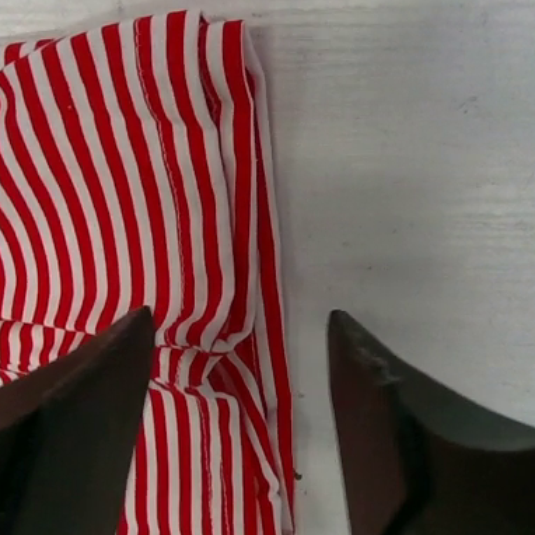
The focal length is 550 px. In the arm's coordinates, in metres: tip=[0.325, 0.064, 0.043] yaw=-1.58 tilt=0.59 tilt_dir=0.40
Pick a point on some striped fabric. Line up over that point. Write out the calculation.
Striped fabric: pixel (20, 192)
Spot straight below the gripper: (262, 290)
Gap right in the picture ~ -0.084 m
Gap up in the picture ~ 0.025 m
Picture right, in the arm's axes = (cos(yaw), sin(yaw)) = (cos(-1.58), sin(-1.58)) = (-0.009, -1.000)
Picture up, in the arm's axes = (-sin(yaw), cos(yaw)) = (1.000, -0.009)
Move = gap right * picture right + gap up * picture up = -0.084 * (-0.009, -1.000) + 0.025 * (1.000, -0.009) = (0.026, 0.084) m
Target = tip + move = (0.325, 0.064) + (0.026, 0.084) = (0.351, 0.148) m
Distance to move = sqrt(0.026**2 + 0.084**2) = 0.088 m
Lined up before moving (within 0.02 m)? 0.088 >= 0.02, so no
